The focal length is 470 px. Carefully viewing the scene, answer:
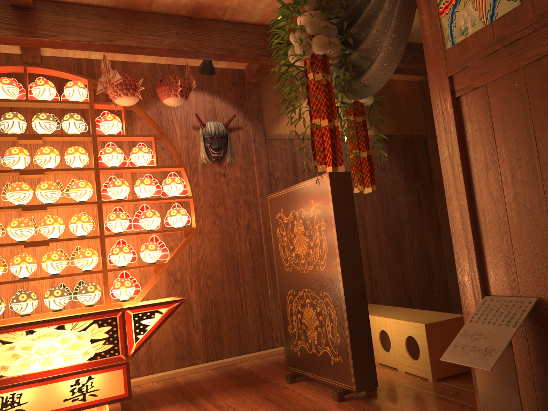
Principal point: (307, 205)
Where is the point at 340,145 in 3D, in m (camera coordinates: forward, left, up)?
(2.83, -0.20, 0.36)

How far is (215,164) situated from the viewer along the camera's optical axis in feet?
13.3

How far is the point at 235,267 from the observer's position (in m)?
4.02

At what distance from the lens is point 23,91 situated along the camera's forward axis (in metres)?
3.01

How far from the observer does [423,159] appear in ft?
16.7

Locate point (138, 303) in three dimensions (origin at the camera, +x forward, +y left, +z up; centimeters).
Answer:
(306, 109, -63)

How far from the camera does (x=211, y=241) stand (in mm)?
3955

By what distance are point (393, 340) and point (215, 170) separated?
2038 millimetres

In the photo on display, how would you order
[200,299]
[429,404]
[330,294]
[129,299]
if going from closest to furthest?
1. [429,404]
2. [330,294]
3. [129,299]
4. [200,299]

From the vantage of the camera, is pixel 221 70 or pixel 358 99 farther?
pixel 221 70

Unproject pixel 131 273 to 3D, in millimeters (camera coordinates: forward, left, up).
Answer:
(3649, 1356, -522)

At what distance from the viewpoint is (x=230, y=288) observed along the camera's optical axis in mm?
3974

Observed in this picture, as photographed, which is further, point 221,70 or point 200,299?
point 221,70

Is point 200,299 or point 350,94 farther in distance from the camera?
point 200,299

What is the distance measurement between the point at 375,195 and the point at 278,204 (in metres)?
1.82

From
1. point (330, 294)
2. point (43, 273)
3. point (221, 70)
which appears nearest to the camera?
point (330, 294)

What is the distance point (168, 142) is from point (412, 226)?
2697 mm

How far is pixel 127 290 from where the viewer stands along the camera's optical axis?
9.95 feet

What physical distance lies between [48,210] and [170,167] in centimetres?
101

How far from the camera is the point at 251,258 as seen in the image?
409 centimetres

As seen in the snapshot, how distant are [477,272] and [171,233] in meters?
2.59

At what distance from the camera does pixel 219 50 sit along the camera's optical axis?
334 centimetres

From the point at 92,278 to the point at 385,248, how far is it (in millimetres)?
2666
